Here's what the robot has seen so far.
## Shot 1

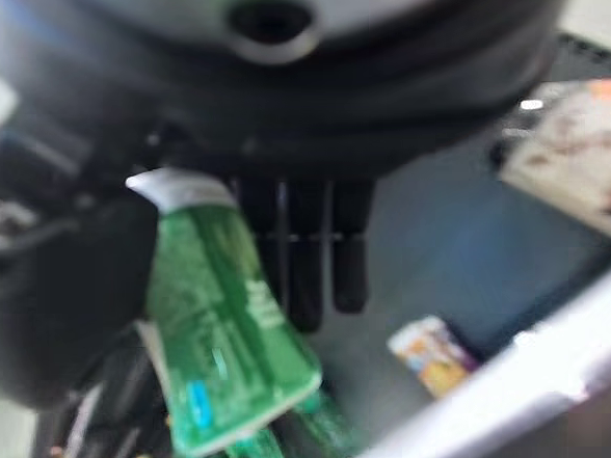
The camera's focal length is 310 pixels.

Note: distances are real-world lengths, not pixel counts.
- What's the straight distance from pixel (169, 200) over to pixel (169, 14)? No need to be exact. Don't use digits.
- five centimetres
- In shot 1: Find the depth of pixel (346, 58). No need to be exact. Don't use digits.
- five centimetres
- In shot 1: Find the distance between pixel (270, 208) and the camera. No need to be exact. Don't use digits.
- eleven centimetres
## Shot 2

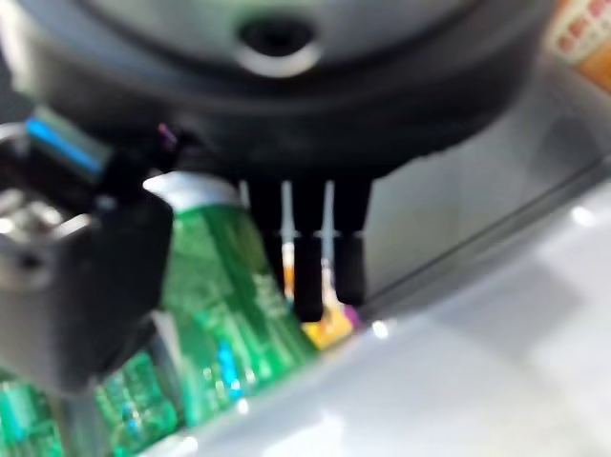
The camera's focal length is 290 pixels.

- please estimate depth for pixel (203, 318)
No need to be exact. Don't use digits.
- seven centimetres
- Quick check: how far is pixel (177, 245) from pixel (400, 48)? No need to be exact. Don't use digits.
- six centimetres
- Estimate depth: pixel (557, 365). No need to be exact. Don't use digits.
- six centimetres
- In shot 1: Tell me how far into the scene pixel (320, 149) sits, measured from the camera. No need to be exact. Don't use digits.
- six centimetres
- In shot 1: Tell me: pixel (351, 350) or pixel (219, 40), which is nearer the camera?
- pixel (219, 40)
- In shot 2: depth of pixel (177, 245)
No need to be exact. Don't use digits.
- seven centimetres
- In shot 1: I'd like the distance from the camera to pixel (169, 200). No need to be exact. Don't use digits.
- eight centimetres
